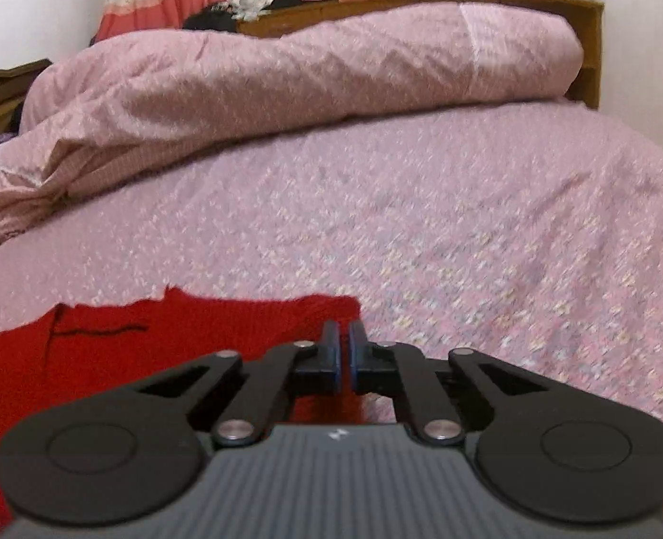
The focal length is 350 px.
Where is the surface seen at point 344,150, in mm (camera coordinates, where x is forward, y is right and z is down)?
(445, 17, -154)

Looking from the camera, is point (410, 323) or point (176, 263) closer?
point (410, 323)

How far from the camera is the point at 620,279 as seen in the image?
0.186 meters

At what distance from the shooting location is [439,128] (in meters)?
0.459

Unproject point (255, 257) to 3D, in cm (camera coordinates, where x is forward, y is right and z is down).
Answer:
(29.9, -6.5, -1.0)

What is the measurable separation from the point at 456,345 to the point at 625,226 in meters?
0.195

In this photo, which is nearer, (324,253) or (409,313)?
(409,313)

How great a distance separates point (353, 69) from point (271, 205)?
27.2 centimetres

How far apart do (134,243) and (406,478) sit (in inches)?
15.76

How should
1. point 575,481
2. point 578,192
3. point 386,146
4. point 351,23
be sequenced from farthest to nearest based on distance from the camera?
point 351,23 → point 386,146 → point 578,192 → point 575,481

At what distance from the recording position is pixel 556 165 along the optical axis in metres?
0.327

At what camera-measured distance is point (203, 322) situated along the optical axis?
22.5cm

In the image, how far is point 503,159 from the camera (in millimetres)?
359

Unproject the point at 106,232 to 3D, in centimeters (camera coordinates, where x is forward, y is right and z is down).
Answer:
(40.2, -29.9, -4.4)

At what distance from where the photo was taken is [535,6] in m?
1.258

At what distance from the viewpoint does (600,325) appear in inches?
6.61

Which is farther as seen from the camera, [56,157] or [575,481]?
[56,157]

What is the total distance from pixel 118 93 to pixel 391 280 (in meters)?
0.552

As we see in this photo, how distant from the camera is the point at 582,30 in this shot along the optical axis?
1.159 m

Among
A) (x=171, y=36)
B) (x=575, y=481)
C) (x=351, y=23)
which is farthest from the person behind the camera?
(x=171, y=36)

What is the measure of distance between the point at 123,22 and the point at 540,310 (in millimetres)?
2766

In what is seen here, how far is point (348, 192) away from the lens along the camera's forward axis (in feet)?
1.170

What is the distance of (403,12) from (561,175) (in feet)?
1.626
